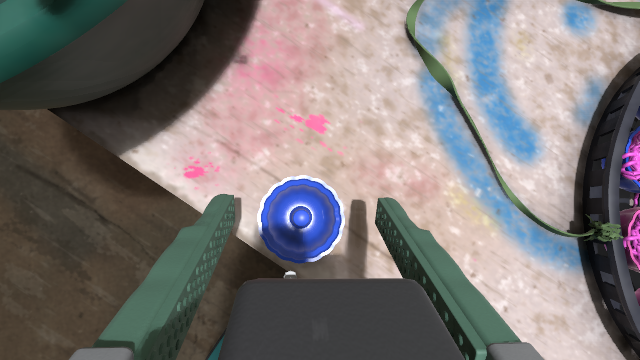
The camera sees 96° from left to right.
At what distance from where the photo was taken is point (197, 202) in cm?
22.0

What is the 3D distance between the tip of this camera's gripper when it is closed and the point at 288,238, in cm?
6.2

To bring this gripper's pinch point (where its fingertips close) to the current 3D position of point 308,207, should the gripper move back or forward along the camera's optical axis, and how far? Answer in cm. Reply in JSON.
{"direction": "forward", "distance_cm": 5.8}

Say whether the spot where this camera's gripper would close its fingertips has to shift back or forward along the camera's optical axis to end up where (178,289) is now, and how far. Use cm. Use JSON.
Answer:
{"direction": "back", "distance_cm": 7.8}

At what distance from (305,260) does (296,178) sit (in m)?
0.056

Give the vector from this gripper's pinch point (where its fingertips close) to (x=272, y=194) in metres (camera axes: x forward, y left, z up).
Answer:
(0.033, 0.025, 0.007)

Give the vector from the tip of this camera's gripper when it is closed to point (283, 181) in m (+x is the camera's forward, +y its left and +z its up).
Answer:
(0.031, 0.017, 0.016)

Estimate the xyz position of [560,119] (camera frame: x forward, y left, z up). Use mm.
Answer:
(252, -208, 52)

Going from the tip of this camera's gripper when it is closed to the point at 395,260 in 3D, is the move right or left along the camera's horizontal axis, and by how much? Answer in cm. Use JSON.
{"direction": "right", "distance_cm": 4.3}

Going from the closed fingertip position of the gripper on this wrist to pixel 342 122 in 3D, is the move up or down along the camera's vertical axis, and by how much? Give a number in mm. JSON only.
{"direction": "up", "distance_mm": 63}

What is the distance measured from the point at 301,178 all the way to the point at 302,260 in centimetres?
5.5

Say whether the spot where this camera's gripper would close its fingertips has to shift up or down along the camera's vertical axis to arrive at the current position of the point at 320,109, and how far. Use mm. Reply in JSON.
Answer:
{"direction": "up", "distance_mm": 74}

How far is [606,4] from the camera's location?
0.849ft

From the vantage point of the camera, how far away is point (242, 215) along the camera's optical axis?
222 mm

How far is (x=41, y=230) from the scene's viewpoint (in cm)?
89.7

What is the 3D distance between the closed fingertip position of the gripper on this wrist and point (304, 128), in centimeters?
8.7

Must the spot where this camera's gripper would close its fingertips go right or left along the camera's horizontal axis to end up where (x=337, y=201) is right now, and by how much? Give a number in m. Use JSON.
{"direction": "right", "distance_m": 0.020}

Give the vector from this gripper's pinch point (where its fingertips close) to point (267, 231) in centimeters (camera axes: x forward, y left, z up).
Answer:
(3.1, 2.8, -1.8)

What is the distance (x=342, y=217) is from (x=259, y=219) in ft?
0.185

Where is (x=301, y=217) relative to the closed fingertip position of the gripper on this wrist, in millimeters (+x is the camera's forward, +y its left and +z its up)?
(39, 6, -10)
